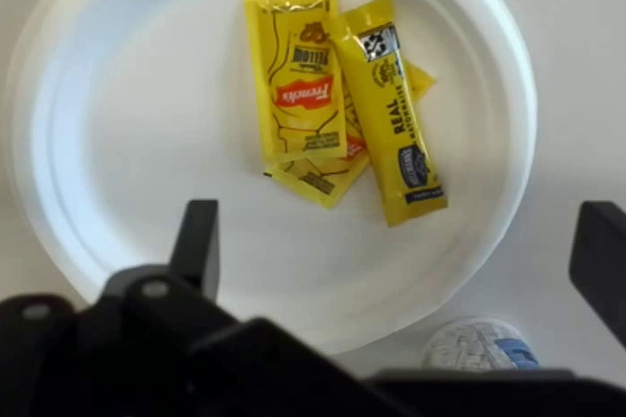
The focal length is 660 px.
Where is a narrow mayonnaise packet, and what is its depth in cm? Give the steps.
Pixel: (396, 132)
Edges: (358, 120), (415, 104)
Span in the image = sqrt((415 - 358)^2 + (120 - 104)^2) = 59 px
True span ≈ 2.5 cm
Depth = focal length * true span / span in the image = 660 * 2.5 / 59 = 28.0 cm
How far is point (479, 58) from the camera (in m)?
0.268
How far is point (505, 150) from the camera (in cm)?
28.4
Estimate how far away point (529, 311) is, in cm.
34.4
